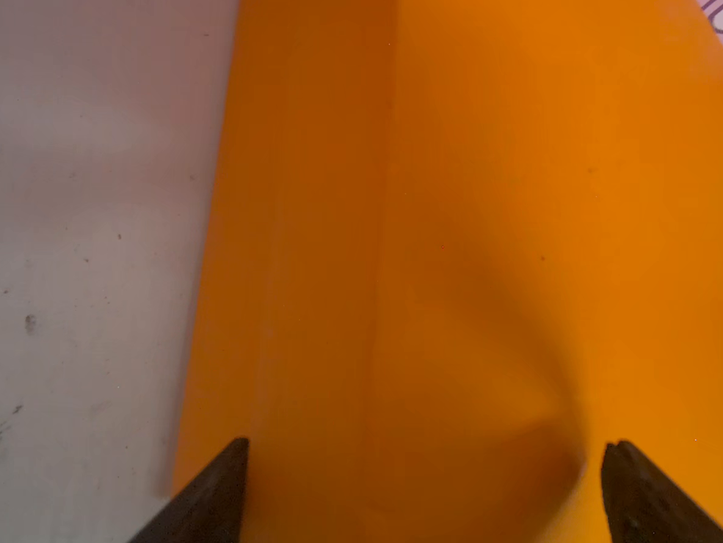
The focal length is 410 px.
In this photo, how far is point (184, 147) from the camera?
167 mm

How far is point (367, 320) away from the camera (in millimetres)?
70

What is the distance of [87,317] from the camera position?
0.158 meters

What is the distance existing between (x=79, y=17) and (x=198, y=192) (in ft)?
0.211

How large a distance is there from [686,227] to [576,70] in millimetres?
93

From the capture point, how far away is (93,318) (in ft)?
0.520

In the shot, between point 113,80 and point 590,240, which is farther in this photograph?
point 113,80

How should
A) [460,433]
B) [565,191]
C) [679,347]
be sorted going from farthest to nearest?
[679,347] > [565,191] > [460,433]

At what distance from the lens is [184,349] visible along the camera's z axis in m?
0.175

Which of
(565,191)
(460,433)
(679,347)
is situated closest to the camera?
(460,433)

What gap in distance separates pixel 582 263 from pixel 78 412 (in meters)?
0.169

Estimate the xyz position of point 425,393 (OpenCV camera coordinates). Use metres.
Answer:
(0.012, 0.020, 0.074)

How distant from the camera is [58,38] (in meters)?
0.145

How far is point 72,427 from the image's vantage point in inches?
6.27

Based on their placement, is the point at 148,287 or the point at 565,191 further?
the point at 148,287

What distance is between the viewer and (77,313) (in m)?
0.156

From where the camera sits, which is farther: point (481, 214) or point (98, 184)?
point (98, 184)

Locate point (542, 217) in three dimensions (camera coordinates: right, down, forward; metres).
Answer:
(0.044, -0.012, 0.093)

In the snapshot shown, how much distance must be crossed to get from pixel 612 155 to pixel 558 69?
0.033 meters

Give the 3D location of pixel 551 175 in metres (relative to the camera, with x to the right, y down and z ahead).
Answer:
(0.047, -0.022, 0.095)

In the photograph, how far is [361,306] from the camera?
0.072 meters

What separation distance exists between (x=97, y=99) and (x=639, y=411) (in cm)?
20.4
